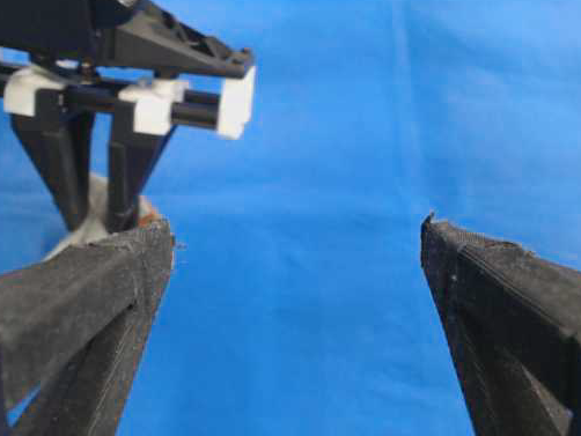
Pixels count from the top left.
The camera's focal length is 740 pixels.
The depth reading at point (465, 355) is 13.7 cm.
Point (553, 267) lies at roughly 12.4 cm from the camera.
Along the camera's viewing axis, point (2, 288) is 11.3 cm out.
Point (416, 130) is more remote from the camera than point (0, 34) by 19.1 cm.
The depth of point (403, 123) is 47.5 cm.
